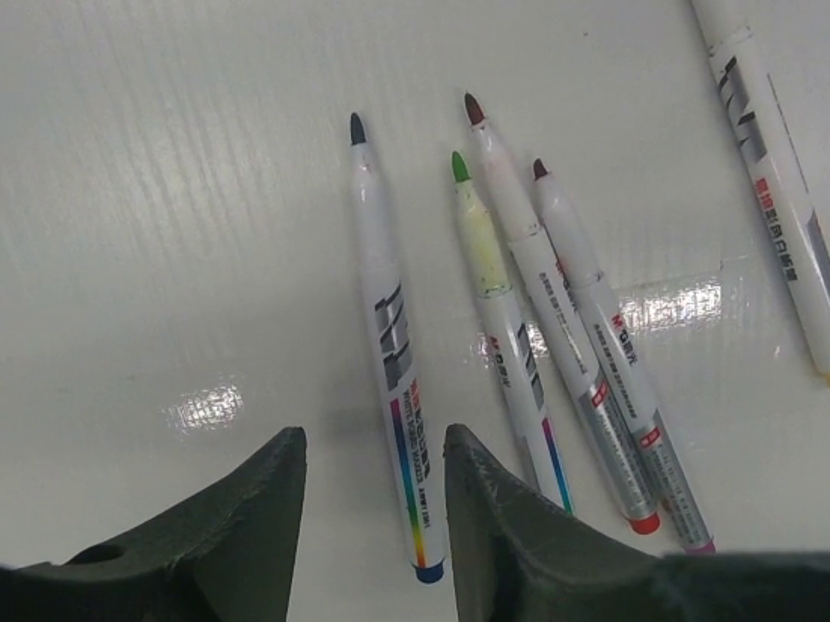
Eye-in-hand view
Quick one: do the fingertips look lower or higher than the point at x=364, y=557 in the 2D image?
The fingertips are higher in the 2D image.

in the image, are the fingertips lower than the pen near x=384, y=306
Yes.

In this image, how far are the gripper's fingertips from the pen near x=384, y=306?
The pen near x=384, y=306 sits 1.3 in from the gripper's fingertips.

